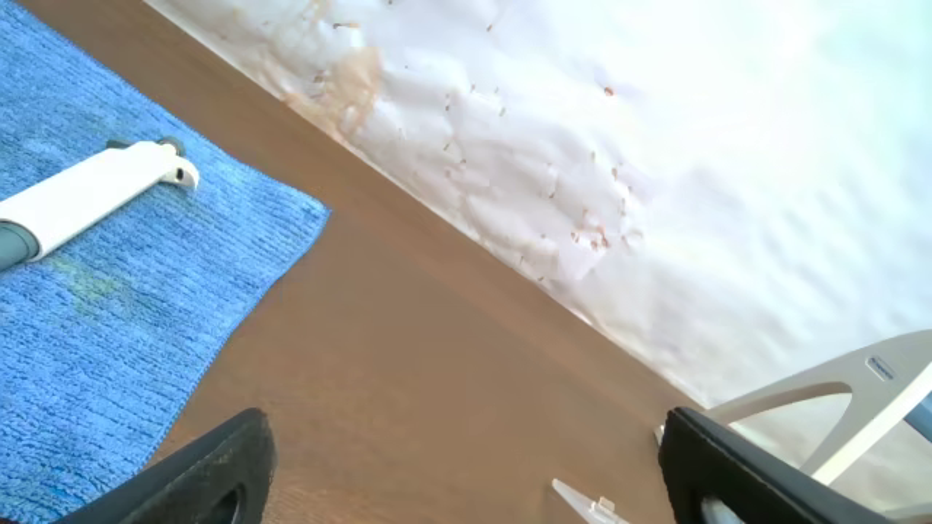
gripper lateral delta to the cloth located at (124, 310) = left 19 centimeters
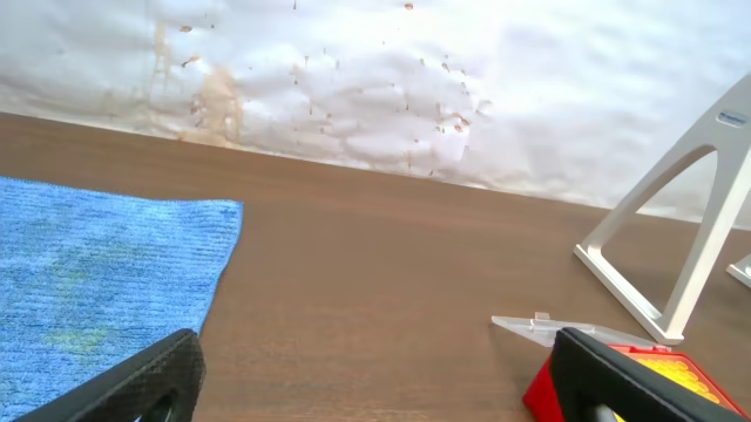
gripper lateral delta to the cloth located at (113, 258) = left 24 centimeters
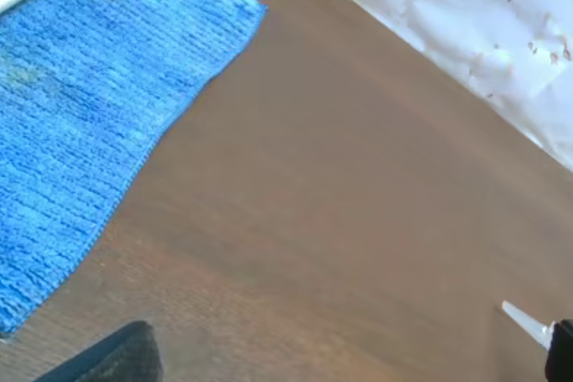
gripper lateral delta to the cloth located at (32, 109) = left 16 centimeters
